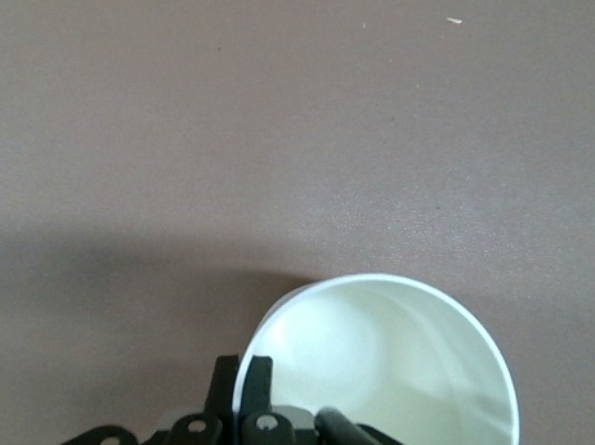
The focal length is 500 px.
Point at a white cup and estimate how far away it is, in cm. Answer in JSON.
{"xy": [379, 347], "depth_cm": 19.5}
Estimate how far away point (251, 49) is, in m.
0.22
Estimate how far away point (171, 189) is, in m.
0.22
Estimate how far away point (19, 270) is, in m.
0.21
